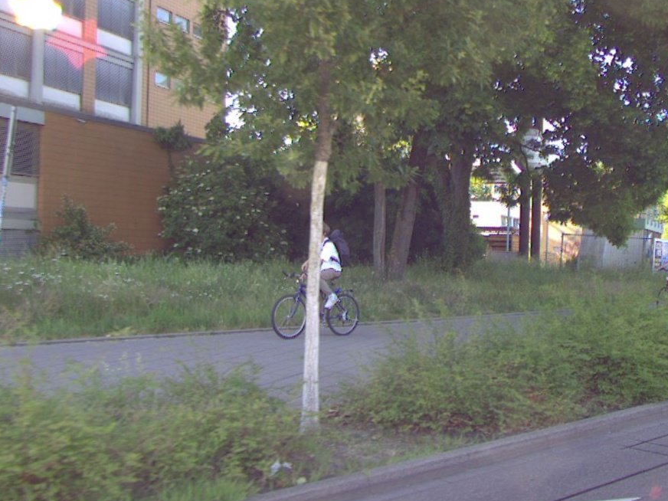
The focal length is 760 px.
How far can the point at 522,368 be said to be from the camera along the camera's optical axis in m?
6.98

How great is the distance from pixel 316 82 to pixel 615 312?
584cm

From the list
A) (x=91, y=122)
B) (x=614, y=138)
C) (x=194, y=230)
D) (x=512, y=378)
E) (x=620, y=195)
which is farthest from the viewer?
(x=194, y=230)

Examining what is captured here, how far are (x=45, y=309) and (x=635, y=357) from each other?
812cm

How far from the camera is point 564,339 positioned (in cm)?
770

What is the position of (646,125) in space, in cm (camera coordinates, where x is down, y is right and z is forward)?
(-339, 884, 2114)

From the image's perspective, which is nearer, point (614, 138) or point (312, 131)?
point (312, 131)

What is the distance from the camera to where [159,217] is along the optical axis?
25795 mm

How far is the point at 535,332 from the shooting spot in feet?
28.0

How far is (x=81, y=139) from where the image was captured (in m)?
23.0

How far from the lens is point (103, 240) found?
875 inches

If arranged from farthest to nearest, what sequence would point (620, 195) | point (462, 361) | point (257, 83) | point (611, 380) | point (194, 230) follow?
point (194, 230), point (620, 195), point (611, 380), point (462, 361), point (257, 83)

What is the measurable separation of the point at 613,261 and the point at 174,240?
1626cm

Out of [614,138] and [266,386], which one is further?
[614,138]

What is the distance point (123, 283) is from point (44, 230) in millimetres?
10385

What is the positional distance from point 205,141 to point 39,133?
1813cm

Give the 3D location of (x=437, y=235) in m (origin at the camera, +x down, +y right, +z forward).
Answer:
(-0.55, 4.01, 29.04)

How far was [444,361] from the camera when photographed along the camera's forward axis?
21.8ft

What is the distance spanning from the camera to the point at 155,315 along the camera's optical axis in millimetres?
11436

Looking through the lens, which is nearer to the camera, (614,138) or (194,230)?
(614,138)

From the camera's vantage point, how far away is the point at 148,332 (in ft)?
36.5

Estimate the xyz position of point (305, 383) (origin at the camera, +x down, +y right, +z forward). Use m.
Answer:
(1.36, -0.30, 8.09)

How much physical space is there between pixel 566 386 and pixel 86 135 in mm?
19093
